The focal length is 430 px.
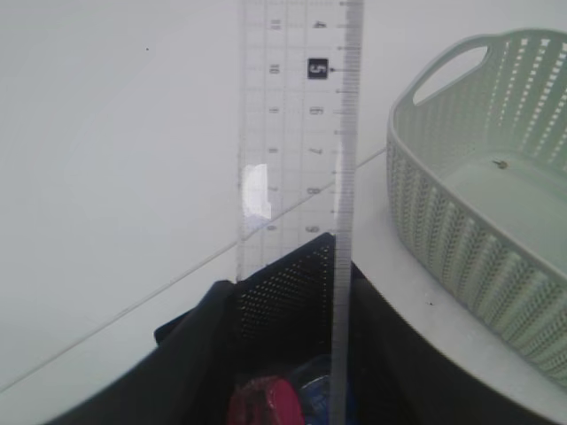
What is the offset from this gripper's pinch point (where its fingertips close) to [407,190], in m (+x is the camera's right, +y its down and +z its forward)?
(0.061, -0.035, 0.105)

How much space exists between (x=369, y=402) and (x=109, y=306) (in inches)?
8.51

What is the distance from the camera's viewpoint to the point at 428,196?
0.21 m

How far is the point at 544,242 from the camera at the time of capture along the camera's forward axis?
27.8 cm

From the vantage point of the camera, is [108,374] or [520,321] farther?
[108,374]

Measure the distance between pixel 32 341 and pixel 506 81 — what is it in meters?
0.34

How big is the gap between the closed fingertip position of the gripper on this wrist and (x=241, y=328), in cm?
1.5

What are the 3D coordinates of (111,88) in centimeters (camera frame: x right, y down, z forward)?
(-16.2, -10.2, 41.1)

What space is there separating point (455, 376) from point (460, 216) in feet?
0.43

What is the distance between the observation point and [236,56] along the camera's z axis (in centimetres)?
43.3

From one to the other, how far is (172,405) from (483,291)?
190 millimetres

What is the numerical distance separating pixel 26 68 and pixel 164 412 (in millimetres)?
474

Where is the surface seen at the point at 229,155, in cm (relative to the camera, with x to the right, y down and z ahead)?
(-4.4, -3.4, 34.7)

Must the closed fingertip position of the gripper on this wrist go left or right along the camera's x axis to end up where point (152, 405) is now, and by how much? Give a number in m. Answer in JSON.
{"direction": "left", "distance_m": 0.022}

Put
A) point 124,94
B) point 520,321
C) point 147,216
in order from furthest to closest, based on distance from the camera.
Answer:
point 124,94
point 147,216
point 520,321

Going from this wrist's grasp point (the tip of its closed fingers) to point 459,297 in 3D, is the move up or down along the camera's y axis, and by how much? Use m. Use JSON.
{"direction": "down", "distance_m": 0.024}

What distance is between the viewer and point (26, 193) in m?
0.33

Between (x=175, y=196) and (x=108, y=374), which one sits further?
(x=175, y=196)

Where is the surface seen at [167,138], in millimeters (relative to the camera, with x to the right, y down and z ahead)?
(-97, -49, 363)

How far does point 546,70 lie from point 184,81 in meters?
0.29

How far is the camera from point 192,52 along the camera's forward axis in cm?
44.1

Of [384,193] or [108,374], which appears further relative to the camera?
[384,193]

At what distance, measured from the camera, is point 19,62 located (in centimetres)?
44.8

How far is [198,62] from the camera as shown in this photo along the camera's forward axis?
430 mm

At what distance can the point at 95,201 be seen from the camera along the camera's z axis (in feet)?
1.06

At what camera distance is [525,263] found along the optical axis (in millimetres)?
177

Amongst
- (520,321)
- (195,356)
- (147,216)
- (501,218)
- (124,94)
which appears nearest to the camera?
(195,356)
